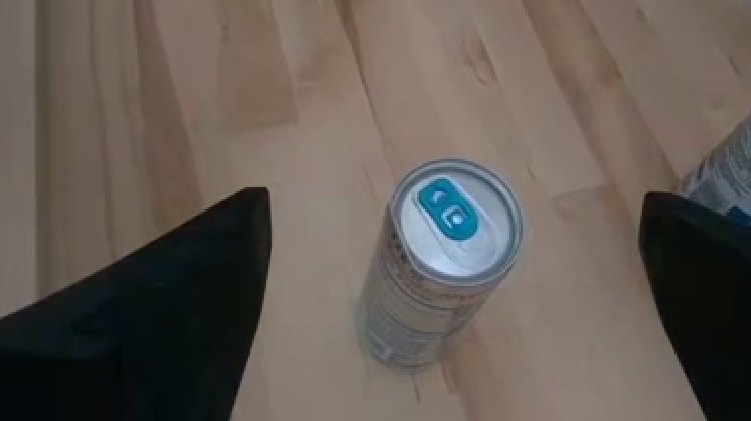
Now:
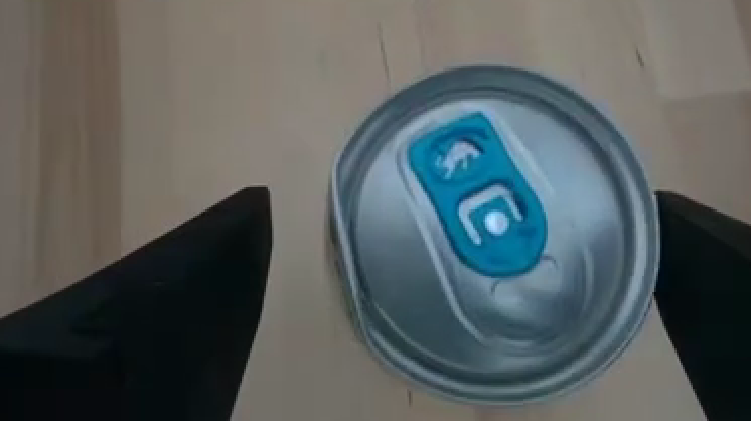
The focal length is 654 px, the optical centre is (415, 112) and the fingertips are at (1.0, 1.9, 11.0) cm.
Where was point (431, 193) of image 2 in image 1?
[429, 211]
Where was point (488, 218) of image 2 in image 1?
[453, 218]
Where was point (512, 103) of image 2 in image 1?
[457, 174]
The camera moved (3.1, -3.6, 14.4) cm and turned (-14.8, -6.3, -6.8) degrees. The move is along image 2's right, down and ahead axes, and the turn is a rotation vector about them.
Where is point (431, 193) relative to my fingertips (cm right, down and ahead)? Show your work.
In image 1: (429, 211)
Lens distortion: small
Without the rotation = (429, 211) rotated by (14.8, 6.3, 6.8) degrees = (500, 47)
Parallax in y = 47 - 193 = -146 px
Pixels from centre = 47 - 112 = -65 px
Depth = (focal length * move down - pixels from centre * move ahead) / parallax = (654 * (-3.6) - (-65) * 14.4) / (-146) = (-2354.4 - (-936)) / (-146) = -1418.4 / (-146) = 9.7 cm
Right of the camera = (x - centre x) * depth / focal length = (431 - 415) * 9.7 / 654 = 0.2 cm
Down from the camera = (y - centre y) * depth / focal length = (193 - 112) * 9.7 / 654 = 1.2 cm
Offset = (right, down, depth) - fingertips = (0.2, 1.2, 9.7) - (1.0, 1.9, 11.0) = (-0.8, -0.7, -1.3) cm
Between the fingers? maybe
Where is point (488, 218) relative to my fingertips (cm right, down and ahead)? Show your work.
In image 1: (453, 218)
Lens distortion: small
Without the rotation = (453, 218) rotated by (14.8, 6.3, 6.8) degrees = (523, 57)
Parallax in y = 57 - 218 = -161 px
Pixels from centre = 57 - 112 = -55 px
Depth = (focal length * move down - pixels from centre * move ahead) / parallax = (654 * (-3.6) - (-55) * 14.4) / (-161) = (-2354.4 - (-792)) / (-161) = -1562.4 / (-161) = 9.7 cm
Right of the camera = (x - centre x) * depth / focal length = (488 - 415) * 9.7 / 654 = 1.1 cm
Down from the camera = (y - centre y) * depth / focal length = (218 - 112) * 9.7 / 654 = 1.6 cm
Offset = (right, down, depth) - fingertips = (1.1, 1.6, 9.7) - (1.0, 1.9, 11.0) = (0.1, -0.3, -1.3) cm
Between the fingers? yes
